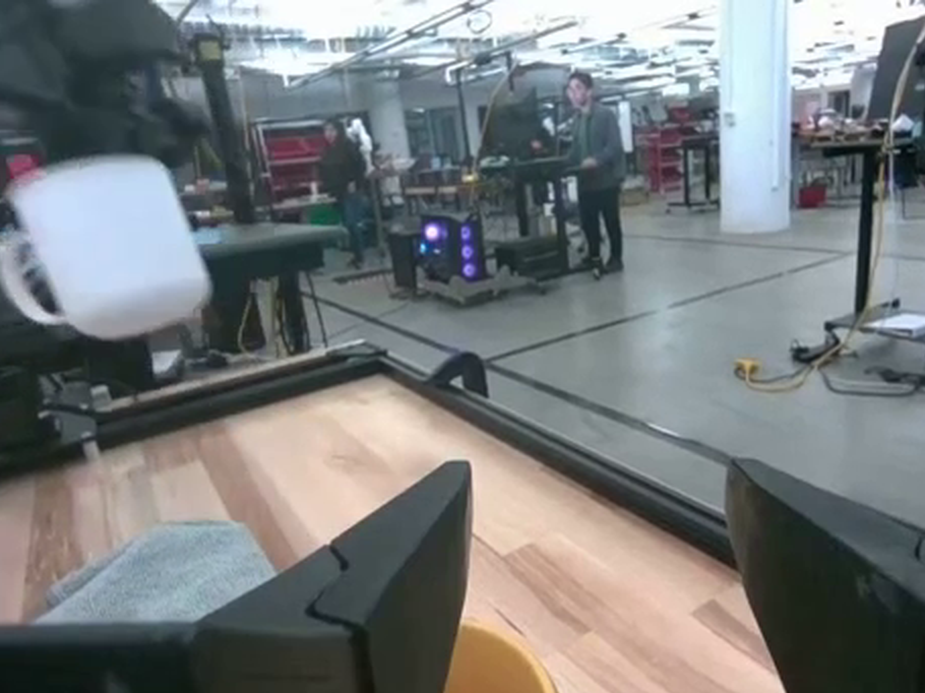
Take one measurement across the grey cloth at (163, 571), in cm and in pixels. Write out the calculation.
Real span ≈ 12.1 cm
Opposite edges: (71, 573), (272, 570)
Span in the image = sqrt((272 - 71)^2 + (573 - 570)^2) = 201 px
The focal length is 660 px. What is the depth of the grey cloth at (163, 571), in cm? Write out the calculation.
Depth = focal length * real span / span in the image = 660 * 12.1 / 201 = 39.7 cm
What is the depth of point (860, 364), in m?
3.133
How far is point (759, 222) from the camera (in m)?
5.763
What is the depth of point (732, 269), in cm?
521.3
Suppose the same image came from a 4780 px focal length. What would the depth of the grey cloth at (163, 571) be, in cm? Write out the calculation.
Depth = focal length * real span / span in the image = 4780 * 12.1 / 201 = 287.8 cm
